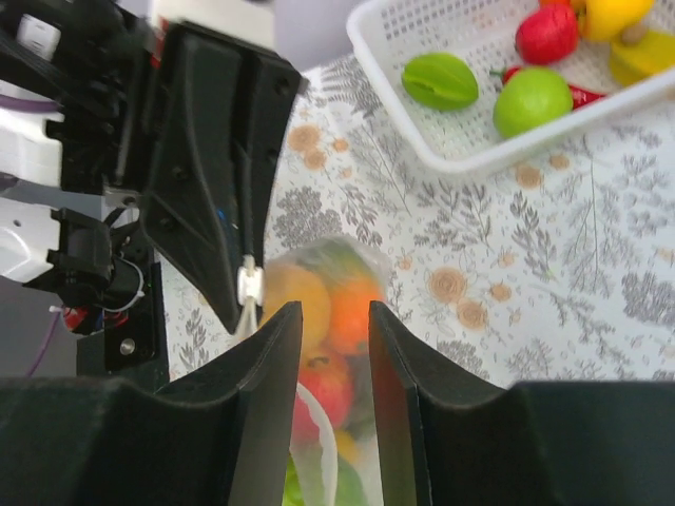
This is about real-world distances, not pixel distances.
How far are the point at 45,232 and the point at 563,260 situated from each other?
0.52 metres

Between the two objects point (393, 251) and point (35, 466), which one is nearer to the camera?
point (35, 466)

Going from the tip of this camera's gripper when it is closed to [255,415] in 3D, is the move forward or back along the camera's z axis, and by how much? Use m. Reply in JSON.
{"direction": "back", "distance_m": 0.076}

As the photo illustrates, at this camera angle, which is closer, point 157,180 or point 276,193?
point 157,180

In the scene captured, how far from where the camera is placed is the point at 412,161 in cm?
51.5

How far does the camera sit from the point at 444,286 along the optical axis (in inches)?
17.71

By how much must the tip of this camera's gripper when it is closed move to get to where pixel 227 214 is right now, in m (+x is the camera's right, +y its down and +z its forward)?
(-0.046, -0.038, 0.029)

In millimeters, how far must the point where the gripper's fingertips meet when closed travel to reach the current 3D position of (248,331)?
47

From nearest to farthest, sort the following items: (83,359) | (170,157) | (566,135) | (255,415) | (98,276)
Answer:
(255,415) < (170,157) < (98,276) < (566,135) < (83,359)

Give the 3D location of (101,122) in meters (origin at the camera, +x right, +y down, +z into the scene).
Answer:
(-0.148, -0.084, 0.257)

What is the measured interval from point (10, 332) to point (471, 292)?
60.2 centimetres

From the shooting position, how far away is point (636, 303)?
402mm

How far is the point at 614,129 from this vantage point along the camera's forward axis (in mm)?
472

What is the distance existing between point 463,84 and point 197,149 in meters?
0.41

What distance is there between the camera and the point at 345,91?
0.58 metres

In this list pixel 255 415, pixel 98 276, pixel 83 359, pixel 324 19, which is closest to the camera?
pixel 255 415

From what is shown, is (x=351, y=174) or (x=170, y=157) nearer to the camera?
(x=170, y=157)

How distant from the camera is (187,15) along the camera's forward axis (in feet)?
0.56

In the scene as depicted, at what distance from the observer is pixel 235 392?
0.07 meters

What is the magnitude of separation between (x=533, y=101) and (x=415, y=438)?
0.45m

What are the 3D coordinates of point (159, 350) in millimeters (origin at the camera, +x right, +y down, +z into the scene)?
(-214, 112, 496)

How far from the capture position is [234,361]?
0.09m

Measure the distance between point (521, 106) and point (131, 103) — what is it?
15.04 inches

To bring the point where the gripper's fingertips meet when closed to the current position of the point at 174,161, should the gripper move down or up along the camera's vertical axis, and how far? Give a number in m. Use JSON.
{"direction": "up", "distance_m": 0.064}

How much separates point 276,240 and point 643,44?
0.47m

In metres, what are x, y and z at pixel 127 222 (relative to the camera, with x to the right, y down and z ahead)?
(-0.293, -0.048, 0.573)

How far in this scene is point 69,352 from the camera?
525mm
